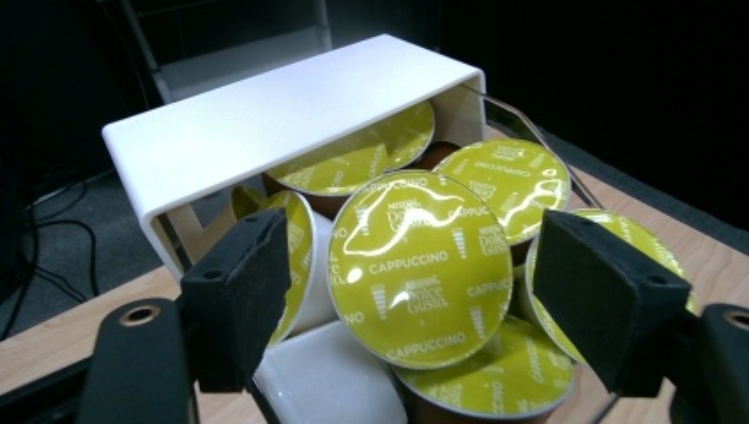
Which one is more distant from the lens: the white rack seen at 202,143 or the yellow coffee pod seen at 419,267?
The white rack
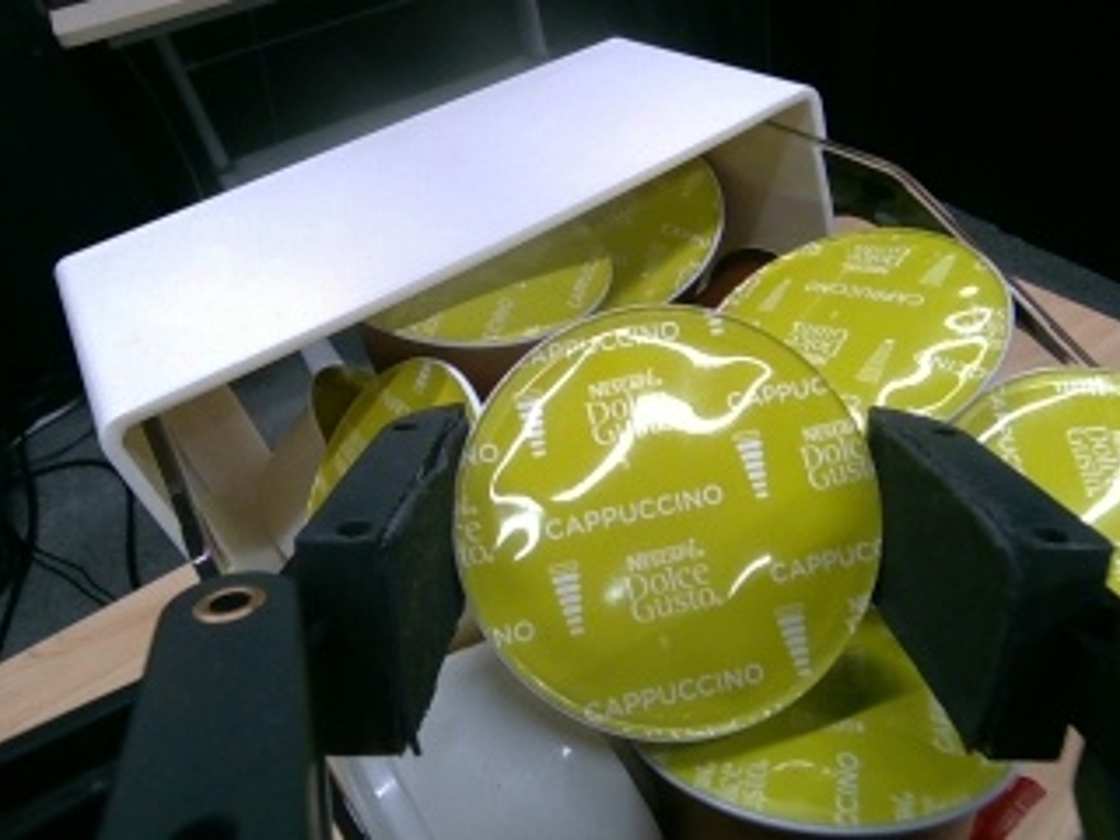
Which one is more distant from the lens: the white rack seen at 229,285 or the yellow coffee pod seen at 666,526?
The white rack
